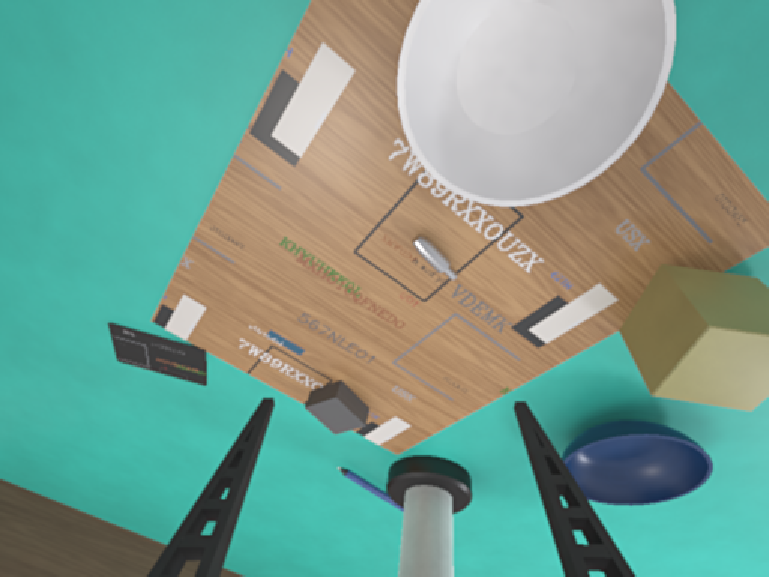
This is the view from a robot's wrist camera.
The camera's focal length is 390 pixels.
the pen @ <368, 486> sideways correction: Left 2.5 centimetres
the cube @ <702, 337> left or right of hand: Right
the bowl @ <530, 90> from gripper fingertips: 15.5 centimetres
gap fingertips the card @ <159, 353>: 28.3 centimetres
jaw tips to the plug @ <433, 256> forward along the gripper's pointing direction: 10.6 centimetres
